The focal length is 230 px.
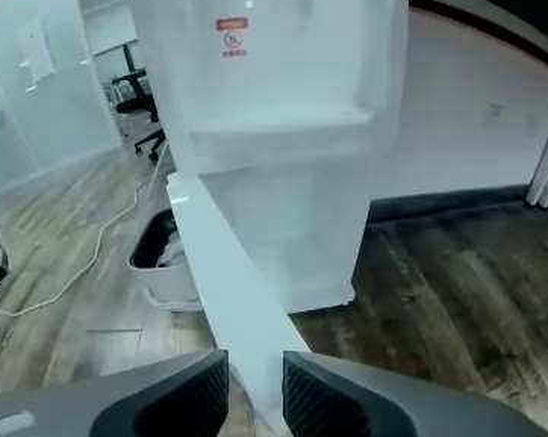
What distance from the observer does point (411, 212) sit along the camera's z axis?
0.750 m

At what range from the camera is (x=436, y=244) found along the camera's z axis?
663 millimetres

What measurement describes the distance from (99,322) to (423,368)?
869 millimetres

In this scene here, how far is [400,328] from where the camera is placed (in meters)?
0.472

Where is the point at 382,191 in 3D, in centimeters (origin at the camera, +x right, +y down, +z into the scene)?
(33.9, -8.8, 68.9)

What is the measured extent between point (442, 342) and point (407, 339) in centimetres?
8.7

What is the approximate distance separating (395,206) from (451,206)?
25.3 centimetres

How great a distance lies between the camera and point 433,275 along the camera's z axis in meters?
0.573

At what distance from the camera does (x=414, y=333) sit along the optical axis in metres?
0.457

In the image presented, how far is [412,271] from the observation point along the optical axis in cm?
59.7

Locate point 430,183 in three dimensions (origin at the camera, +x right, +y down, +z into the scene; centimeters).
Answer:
(51.6, -12.0, 68.3)

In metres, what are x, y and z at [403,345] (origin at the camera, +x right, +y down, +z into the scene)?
(0.296, 0.281, 0.439)

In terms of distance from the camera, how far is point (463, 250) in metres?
0.624

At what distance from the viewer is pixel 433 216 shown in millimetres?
756

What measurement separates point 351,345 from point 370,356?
1.82 inches

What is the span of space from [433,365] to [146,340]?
69.4cm

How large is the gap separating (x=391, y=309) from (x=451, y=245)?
1.122 feet

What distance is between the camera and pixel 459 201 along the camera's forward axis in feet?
2.413
